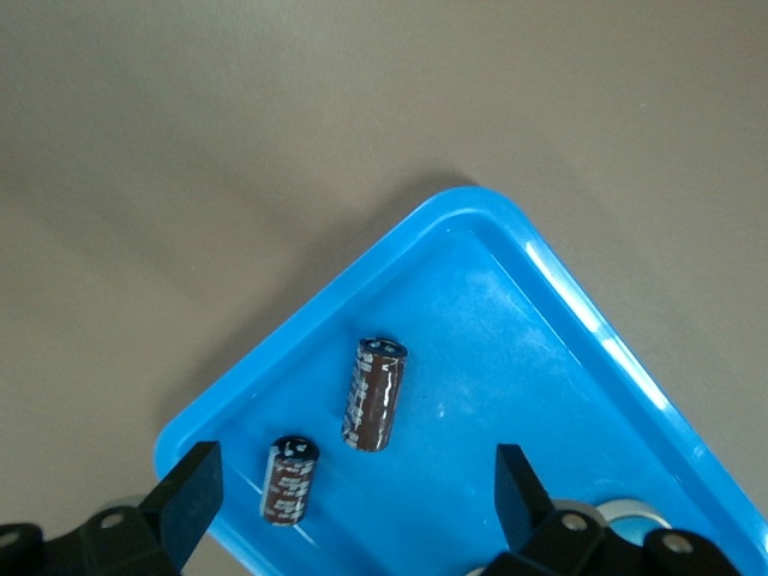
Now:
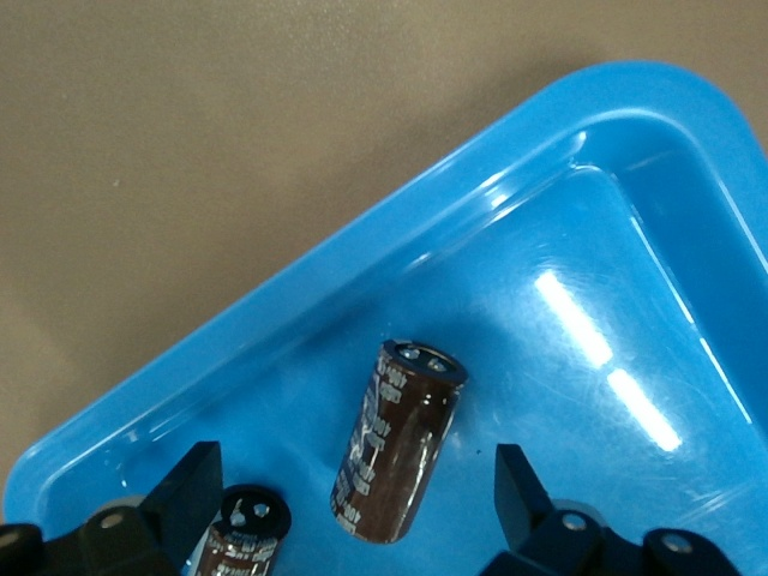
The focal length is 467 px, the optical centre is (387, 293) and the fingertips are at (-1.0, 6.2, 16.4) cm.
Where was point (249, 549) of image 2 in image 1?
[298, 466]
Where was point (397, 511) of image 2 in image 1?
[379, 432]
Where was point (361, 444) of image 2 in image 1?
[354, 398]
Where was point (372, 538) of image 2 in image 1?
[367, 449]
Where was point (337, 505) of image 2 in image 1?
[345, 434]
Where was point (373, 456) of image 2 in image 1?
[360, 402]
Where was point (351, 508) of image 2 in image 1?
[352, 433]
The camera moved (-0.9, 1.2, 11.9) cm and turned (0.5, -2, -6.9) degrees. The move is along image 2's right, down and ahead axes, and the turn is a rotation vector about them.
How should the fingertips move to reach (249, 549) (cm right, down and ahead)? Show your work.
Match in image 1: (298, 466)
Lens distortion: small
Corrected for the turn = (298, 466) rotated by (-0.5, 2, 6.9) degrees = (294, 459)
Parallax in y = 459 - 549 = -90 px
Pixels from centre = 459 - 293 = 166 px
Depth = (focal length · move down - pixels from centre · move ahead) / parallax = (467 · 1.2 - 166 · 11.9) / (-90) = (560.4 - 1975.4) / (-90) = -1415 / (-90) = 15.7 cm
Right of the camera ≈ -4.8 cm
Down from the camera ≈ 8.7 cm
From the fingertips = (right, down, depth) - fingertips = (-4.8, 8.7, 15.7) - (-1.0, 6.2, 16.4) = (-3.8, 2.5, -0.7) cm
Between the fingers? no
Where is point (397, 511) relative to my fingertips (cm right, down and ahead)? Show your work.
Match in image 1: (379, 432)
Lens distortion: small
Corrected for the turn = (379, 432) rotated by (-0.5, 2, 6.9) degrees = (378, 435)
Parallax in y = 435 - 511 = -76 px
Pixels from centre = 435 - 293 = 142 px
Depth = (focal length · move down - pixels from centre · move ahead) / parallax = (467 · 1.2 - 142 · 11.9) / (-76) = (560.4 - 1689.8) / (-76) = -1129.4 / (-76) = 14.9 cm
Right of the camera = (x - centre x) · depth / focal length = (397 - 387) · 14.9 / 467 = 0.3 cm
Down from the camera = (y - centre y) · depth / focal length = (511 - 293) · 14.9 / 467 = 7.0 cm
From the fingertips = (right, down, depth) - fingertips = (0.3, 7.0, 14.9) - (-1.0, 6.2, 16.4) = (1.3, 0.8, -1.5) cm
Between the fingers? yes
